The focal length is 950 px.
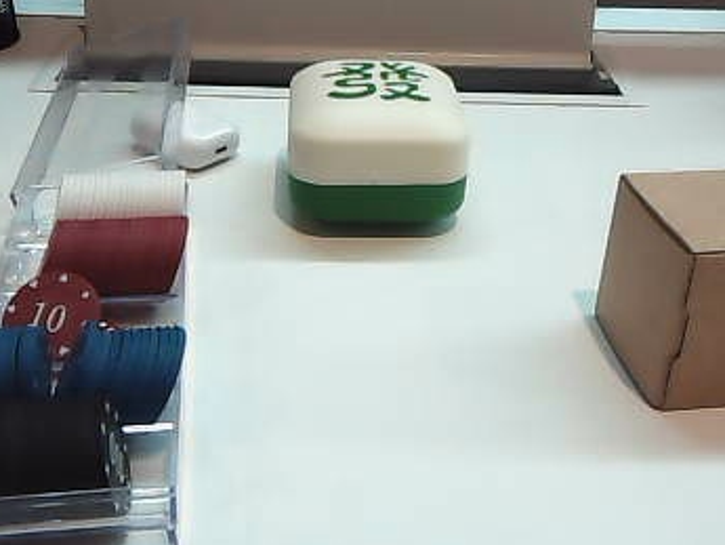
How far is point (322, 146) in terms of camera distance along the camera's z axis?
0.437 meters

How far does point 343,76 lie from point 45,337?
218mm

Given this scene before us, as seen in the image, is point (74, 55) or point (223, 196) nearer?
point (223, 196)

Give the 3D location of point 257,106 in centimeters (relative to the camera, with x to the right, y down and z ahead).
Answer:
(-6.7, -10.5, 60.1)

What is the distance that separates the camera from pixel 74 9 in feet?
2.391

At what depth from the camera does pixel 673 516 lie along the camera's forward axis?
314mm

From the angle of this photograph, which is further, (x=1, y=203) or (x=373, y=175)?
(x=1, y=203)

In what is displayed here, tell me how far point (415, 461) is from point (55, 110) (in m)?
0.344

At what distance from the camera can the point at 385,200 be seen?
45.0 cm

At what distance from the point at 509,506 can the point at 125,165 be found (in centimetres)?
30.2

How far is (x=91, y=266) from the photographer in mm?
374

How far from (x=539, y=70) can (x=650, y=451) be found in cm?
39.3

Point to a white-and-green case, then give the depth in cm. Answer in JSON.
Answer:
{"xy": [377, 139], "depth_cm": 43.5}

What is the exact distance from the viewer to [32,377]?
30.4 centimetres

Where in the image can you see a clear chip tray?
[154, 489]

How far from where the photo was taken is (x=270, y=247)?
45.3cm

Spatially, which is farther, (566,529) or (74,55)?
(74,55)

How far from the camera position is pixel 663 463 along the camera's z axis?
0.335 meters

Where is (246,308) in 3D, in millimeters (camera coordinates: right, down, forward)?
(-50, 15, 408)
